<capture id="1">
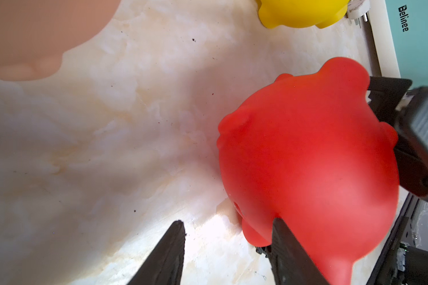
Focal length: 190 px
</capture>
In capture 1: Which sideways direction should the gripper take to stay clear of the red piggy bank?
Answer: left
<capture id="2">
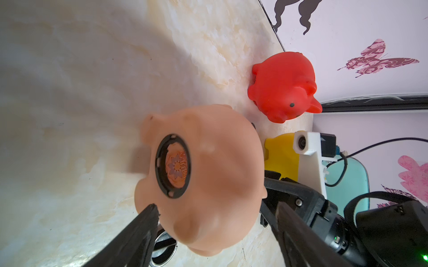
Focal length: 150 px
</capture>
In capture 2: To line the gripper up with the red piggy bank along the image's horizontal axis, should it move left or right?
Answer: right
